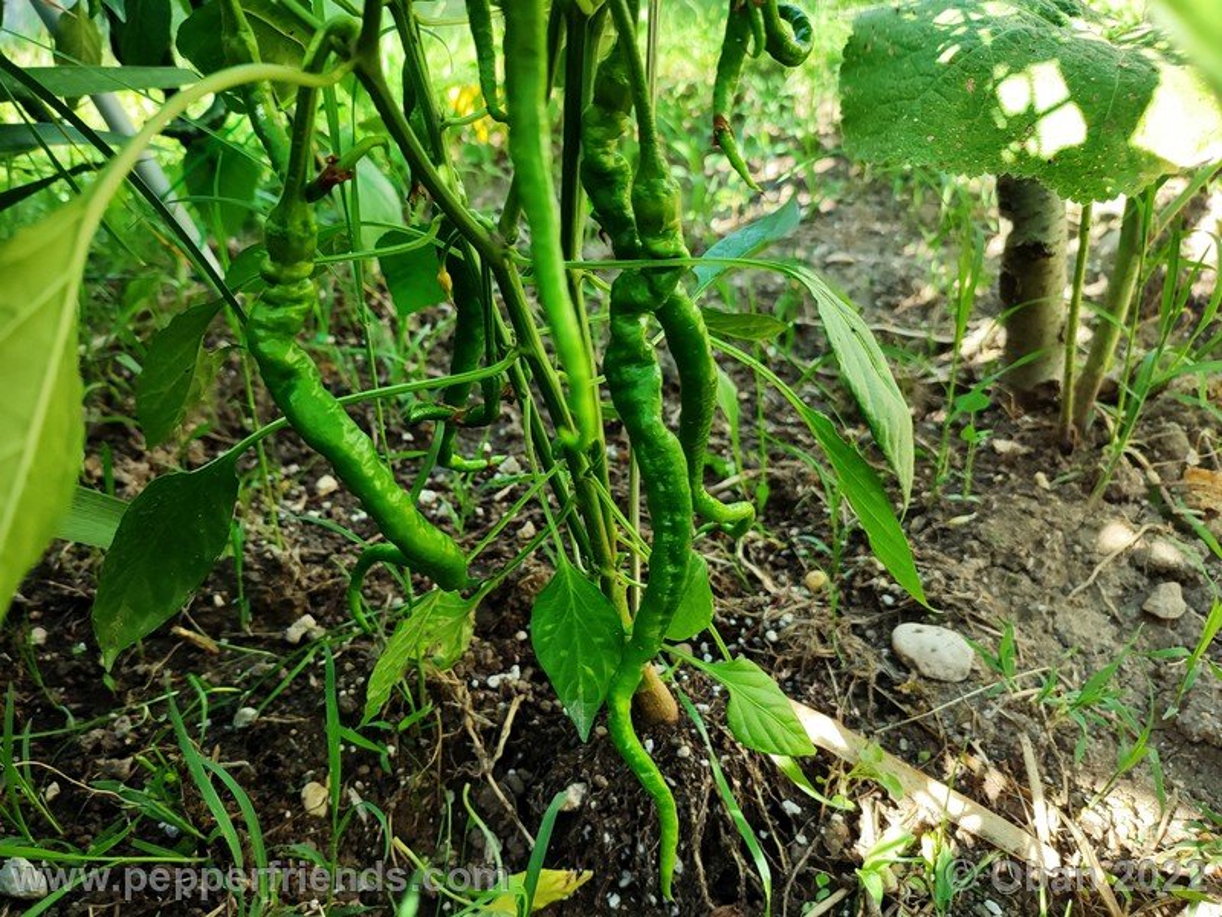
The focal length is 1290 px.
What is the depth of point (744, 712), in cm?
48.2
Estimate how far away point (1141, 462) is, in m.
0.67
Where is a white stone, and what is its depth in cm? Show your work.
Location: (934, 651)
Edge pixels: (891, 635), (970, 668)
Size in the image = sqrt((970 - 891)^2 + (668 - 635)^2) = 86 px
Physical size: about 3.9 cm
Depth = focal length * physical size / size in the image = 1290 * 3.9 / 86 = 58.5 cm
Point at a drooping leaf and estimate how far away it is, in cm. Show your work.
Location: (865, 375)
Edge pixels: (801, 265), (911, 491)
Size in the image = sqrt((911 - 801)^2 + (491 - 265)^2) = 251 px
Physical size: about 8.3 cm
Depth = focal length * physical size / size in the image = 1290 * 8.3 / 251 = 42.7 cm
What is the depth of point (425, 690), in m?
0.56
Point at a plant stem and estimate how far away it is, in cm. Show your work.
Location: (1073, 332)
Edge pixels: (1063, 448), (1085, 204)
Size in the image = sqrt((1085 - 1063)^2 + (448 - 204)^2) = 245 px
Physical size: about 12.7 cm
Depth = focal length * physical size / size in the image = 1290 * 12.7 / 245 = 66.9 cm
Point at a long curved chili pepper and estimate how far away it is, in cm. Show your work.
Location: (306, 373)
Edge pixels: (310, 52), (439, 584)
Size in the image = sqrt((439 - 310)^2 + (584 - 52)^2) = 547 px
Physical size: about 16.9 cm
Depth = focal length * physical size / size in the image = 1290 * 16.9 / 547 = 39.9 cm
